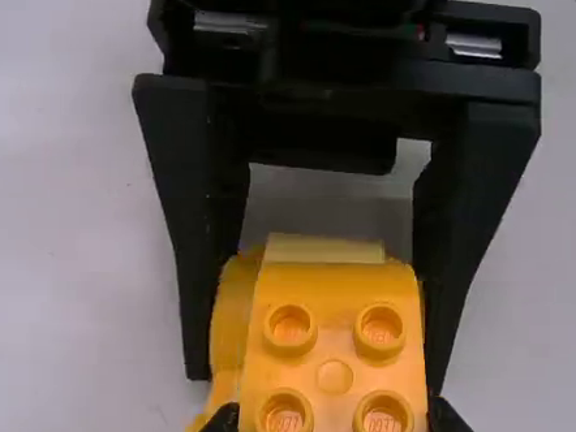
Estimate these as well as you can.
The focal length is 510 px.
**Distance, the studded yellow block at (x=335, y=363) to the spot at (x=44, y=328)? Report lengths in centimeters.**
Straight line: 11.7 cm.

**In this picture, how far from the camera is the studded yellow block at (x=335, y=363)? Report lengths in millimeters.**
Somewhere near 88 mm.

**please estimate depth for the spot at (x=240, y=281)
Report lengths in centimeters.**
The depth is 13.2 cm.

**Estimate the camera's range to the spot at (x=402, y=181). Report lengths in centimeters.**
Looks like 20.3 cm.

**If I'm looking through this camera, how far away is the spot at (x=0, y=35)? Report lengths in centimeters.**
27.0 cm from the camera.

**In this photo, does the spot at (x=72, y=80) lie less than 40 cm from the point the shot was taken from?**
Yes

